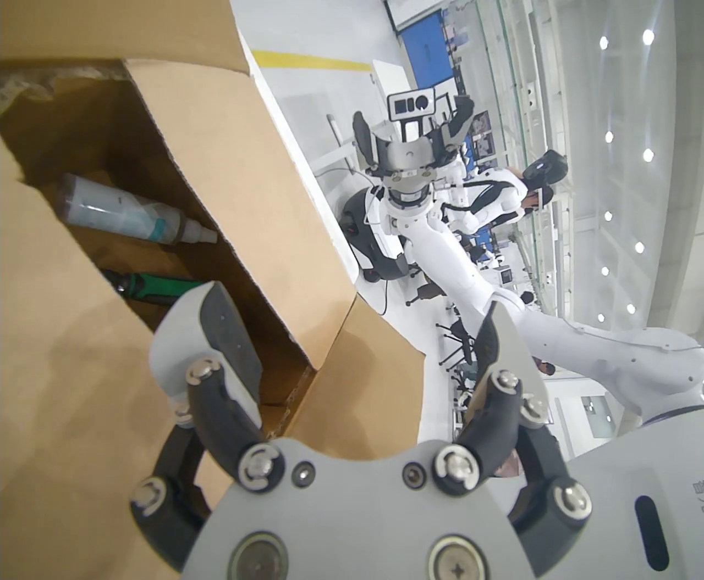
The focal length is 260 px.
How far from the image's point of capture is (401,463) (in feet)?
0.20

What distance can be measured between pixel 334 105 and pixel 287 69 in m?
0.59

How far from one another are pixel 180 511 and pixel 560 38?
791.6cm

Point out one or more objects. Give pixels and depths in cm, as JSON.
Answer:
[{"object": "white cap", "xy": [198, 232], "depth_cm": 29.5}]

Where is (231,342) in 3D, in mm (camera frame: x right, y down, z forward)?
(-46, 19, 93)

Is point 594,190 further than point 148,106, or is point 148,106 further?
point 594,190

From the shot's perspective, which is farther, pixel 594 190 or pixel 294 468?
pixel 594 190

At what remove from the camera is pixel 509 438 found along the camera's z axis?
0.07 meters

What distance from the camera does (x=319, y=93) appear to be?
7.022 ft

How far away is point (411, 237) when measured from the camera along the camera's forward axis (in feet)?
1.52

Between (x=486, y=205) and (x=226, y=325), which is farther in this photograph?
(x=486, y=205)

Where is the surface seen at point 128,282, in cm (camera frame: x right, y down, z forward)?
(-22.2, -0.7, 24.3)

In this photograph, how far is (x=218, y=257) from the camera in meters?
0.32

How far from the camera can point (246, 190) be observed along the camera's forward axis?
0.614ft

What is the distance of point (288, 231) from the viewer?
0.22 metres

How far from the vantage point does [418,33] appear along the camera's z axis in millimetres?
4993

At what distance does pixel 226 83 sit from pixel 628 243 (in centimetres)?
791.6

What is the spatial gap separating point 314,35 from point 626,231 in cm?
702.7
